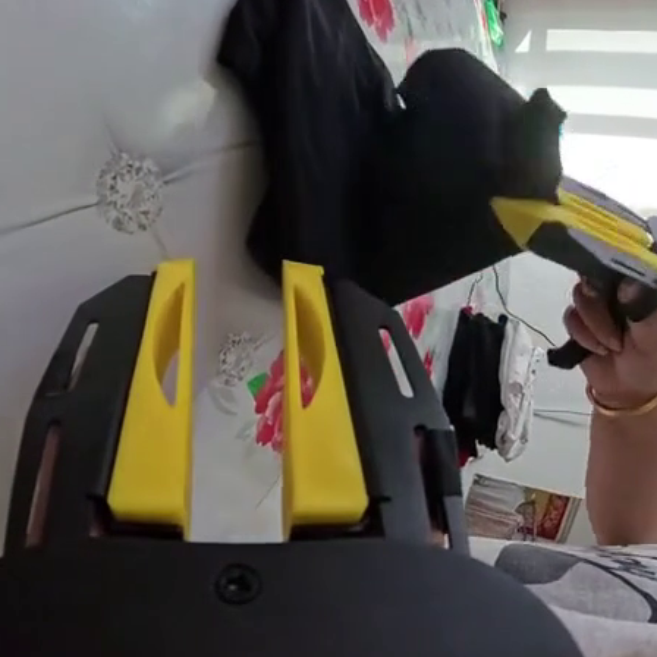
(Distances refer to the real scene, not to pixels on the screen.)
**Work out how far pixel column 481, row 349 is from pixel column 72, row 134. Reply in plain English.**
Measured point to point, pixel column 481, row 349 and pixel column 72, row 134 are 894 millimeters apart.

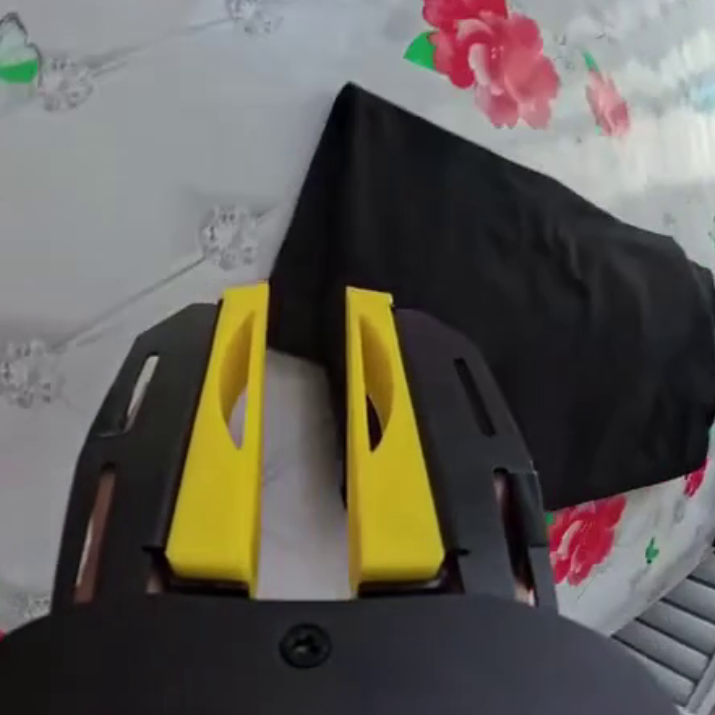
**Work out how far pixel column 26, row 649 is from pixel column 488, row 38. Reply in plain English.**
Measured point to point, pixel column 26, row 649 and pixel column 488, row 38 are 427 millimeters apart.

